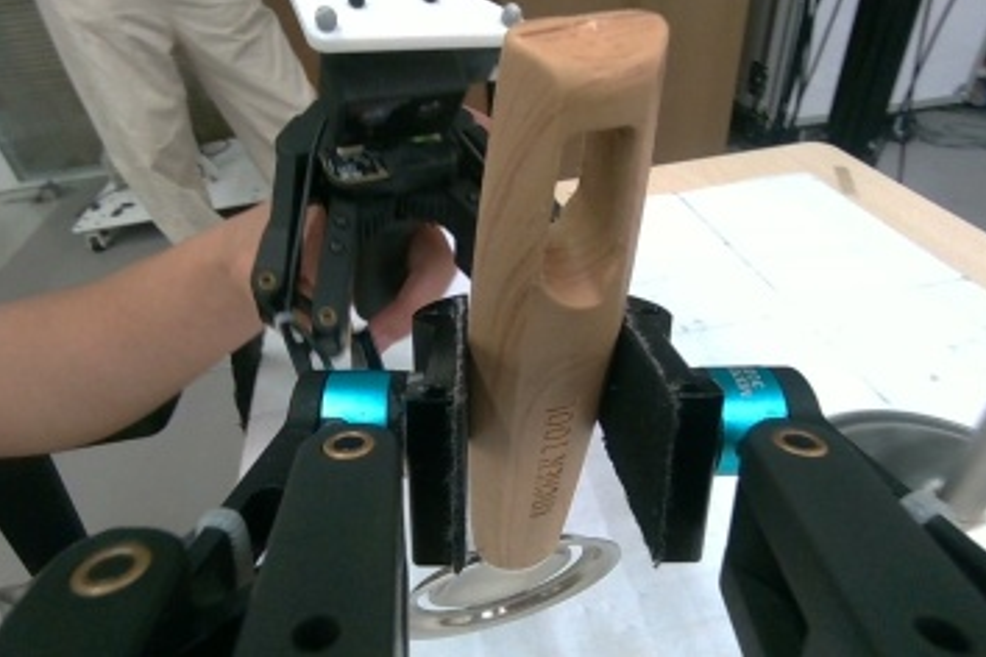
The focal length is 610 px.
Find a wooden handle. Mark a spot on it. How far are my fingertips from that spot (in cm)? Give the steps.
Where the fingertips would meet: pixel (521, 357), depth ≈ 11.2 cm
Wooden handle: pixel (583, 65), depth ≈ 6.5 cm
Forward = object depth − fingertip depth = 6.5 − 11.2 = -4.7 cm
Right of the fingertips ≈ 0.3 cm
Down from the fingertips ≈ -3.4 cm
Total distance = √(forward² + right² + down²) = √((-4.7)² + 0.3² + (-3.4)²) = 5.8 cm
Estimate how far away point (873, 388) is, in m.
0.35
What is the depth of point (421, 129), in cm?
21.3
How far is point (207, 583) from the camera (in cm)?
6.0
